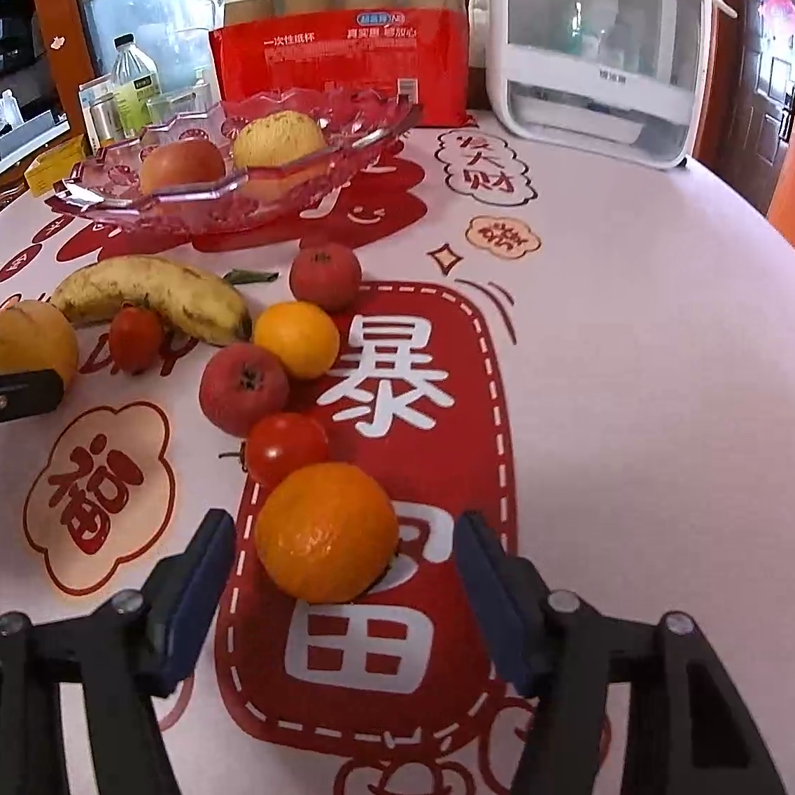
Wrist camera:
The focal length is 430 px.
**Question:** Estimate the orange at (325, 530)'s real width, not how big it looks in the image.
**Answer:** 3.7cm.

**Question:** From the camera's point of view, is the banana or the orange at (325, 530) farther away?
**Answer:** The banana.

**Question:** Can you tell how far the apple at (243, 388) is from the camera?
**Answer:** 14.6cm.

